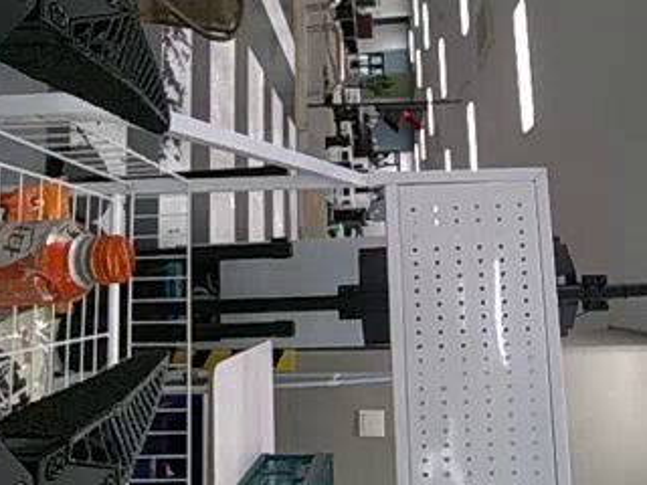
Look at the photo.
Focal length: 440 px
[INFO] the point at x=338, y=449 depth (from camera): 2096 mm.
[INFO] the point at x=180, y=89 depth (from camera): 2713 mm.
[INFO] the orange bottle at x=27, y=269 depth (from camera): 318 mm.
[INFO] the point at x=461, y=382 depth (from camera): 494 mm.
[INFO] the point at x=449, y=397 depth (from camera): 494 mm.
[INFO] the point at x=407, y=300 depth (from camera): 510 mm.
